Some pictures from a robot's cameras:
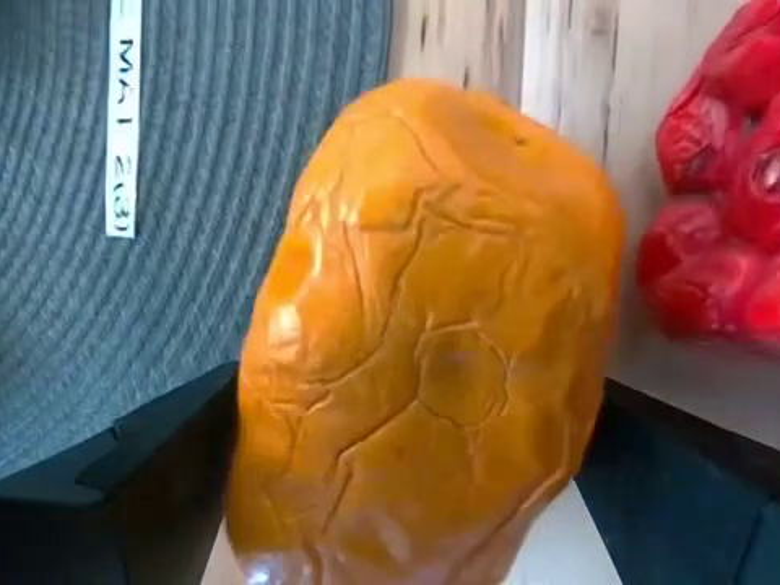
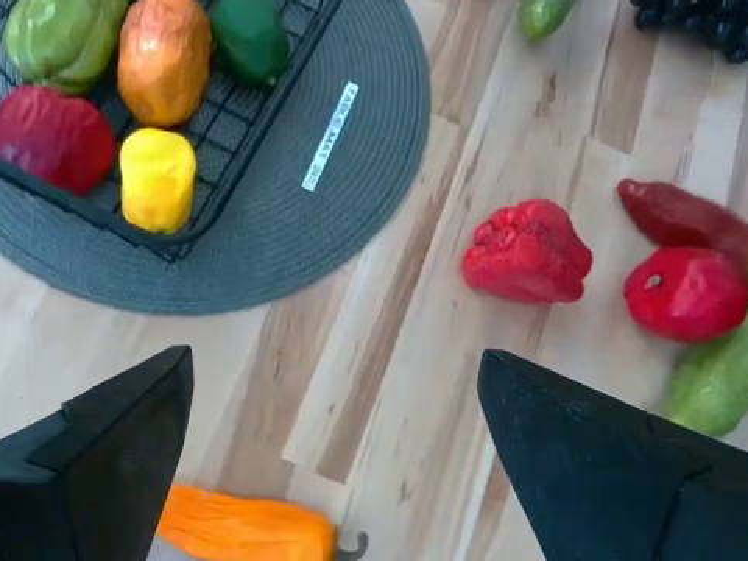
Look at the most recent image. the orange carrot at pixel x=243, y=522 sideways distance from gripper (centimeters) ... left by 4
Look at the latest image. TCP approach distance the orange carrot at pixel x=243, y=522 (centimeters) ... 12
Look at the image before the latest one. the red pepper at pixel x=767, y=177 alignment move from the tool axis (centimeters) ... right by 4 and up by 5
